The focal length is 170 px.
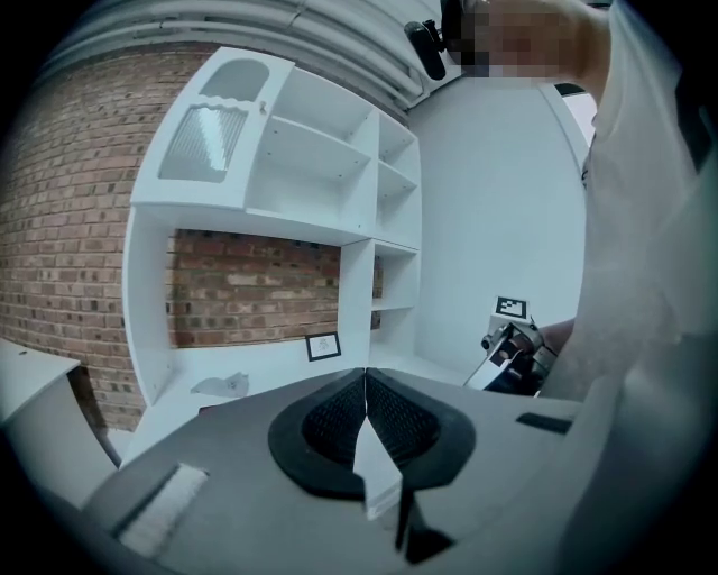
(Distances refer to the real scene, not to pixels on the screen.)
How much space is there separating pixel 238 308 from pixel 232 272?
14.6 centimetres

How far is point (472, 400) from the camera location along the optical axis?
5.6cm

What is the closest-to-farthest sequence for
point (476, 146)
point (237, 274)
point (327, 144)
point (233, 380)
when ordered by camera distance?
1. point (233, 380)
2. point (327, 144)
3. point (237, 274)
4. point (476, 146)

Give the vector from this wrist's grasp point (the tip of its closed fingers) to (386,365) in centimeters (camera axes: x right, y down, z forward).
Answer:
(9.1, 28.1, 55.2)

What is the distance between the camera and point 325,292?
0.83m

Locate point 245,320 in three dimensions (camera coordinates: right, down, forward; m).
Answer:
(-0.486, 0.146, 0.611)

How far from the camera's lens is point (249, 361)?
0.55m

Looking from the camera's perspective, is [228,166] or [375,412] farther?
[228,166]

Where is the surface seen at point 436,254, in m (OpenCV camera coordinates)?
(0.475, -0.198, 1.021)

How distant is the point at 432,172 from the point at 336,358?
1320mm

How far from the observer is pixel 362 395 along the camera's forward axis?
9.8 centimetres

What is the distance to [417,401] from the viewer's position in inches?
2.54

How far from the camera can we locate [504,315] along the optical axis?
21.8cm

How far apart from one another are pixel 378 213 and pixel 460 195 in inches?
20.67

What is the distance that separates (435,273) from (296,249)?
827mm

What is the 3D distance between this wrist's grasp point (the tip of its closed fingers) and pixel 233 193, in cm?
45.8

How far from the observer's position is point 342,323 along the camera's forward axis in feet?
2.46

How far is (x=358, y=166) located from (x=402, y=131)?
14.75 inches

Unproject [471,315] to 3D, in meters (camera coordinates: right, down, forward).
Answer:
(0.607, 0.165, 0.841)

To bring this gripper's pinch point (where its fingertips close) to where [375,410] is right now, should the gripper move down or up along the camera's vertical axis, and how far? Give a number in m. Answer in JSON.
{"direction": "down", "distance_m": 0.025}

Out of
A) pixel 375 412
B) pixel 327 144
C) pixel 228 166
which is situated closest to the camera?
pixel 375 412

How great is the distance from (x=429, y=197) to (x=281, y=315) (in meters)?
1.17

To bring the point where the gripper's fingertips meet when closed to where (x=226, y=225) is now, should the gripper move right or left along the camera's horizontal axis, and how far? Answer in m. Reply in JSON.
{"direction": "left", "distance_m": 0.431}

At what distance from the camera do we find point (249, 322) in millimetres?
621

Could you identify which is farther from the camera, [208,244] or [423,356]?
[423,356]

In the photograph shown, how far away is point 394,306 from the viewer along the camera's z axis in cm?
68.5

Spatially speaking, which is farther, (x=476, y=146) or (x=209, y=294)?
(x=476, y=146)
